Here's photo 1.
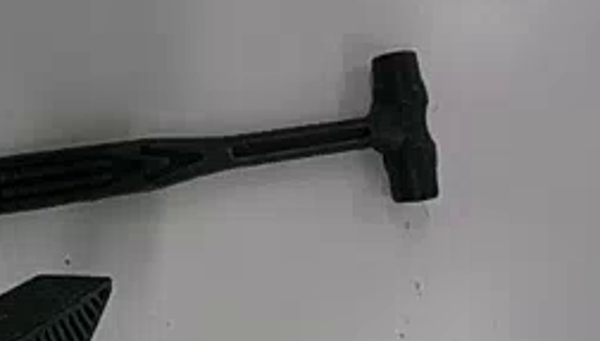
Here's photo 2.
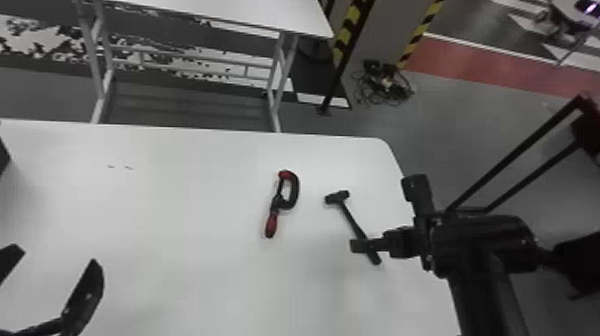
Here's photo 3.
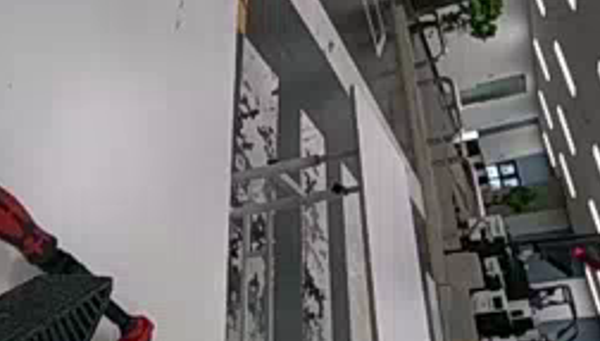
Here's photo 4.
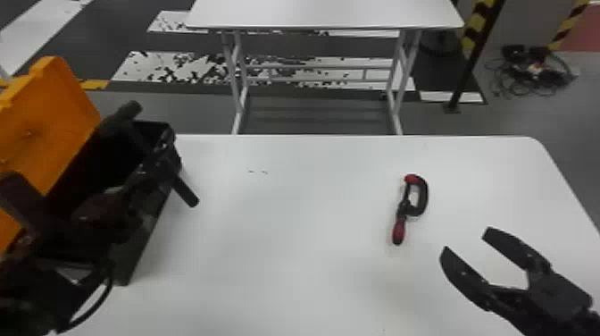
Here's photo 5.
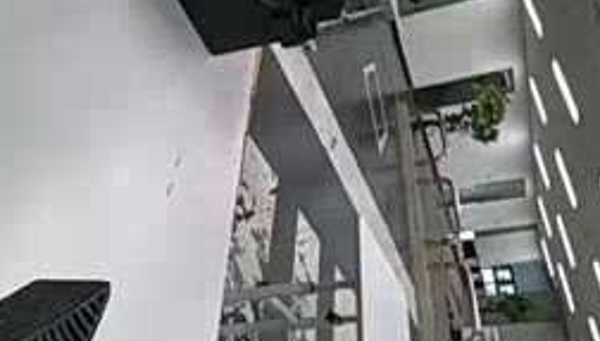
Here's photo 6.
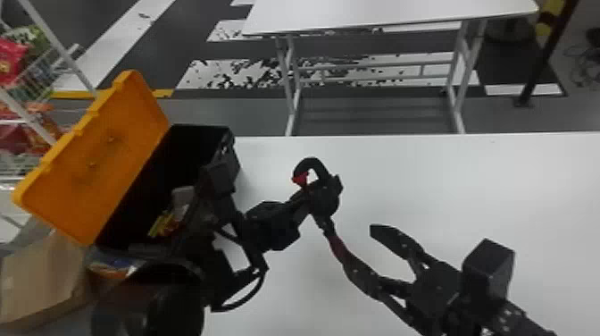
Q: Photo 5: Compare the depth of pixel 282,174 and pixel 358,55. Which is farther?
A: pixel 358,55
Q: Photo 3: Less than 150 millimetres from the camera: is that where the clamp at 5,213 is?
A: no
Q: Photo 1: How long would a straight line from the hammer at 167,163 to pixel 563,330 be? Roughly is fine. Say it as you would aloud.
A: two hundred thirty-seven millimetres
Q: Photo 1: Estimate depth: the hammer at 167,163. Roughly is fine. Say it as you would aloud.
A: two hundred three millimetres
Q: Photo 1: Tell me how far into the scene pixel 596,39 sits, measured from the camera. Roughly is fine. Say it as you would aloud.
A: three hundred fourteen millimetres
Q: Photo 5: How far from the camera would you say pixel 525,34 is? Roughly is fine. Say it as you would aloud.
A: eight thousand eight hundred fifty-five millimetres
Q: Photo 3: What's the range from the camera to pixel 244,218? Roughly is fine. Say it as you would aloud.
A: two thousand one hundred ninety-four millimetres
